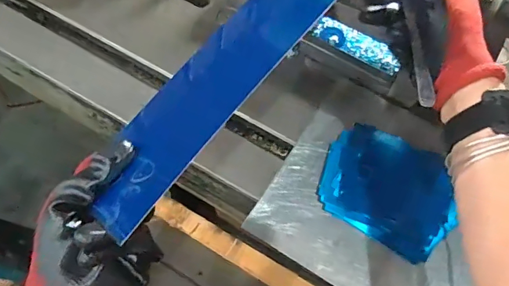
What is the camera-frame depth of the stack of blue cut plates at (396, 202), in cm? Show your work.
Edges: (328, 147), (457, 225)
True span across the line of sight ≈ 19.1 cm
Span in the image = √((457 - 328)² + (225 - 147)²) = 151 px
Focal length ≈ 440 px
Depth = focal length · true span / span in the image = 440 · 19.1 / 151 = 55.7 cm
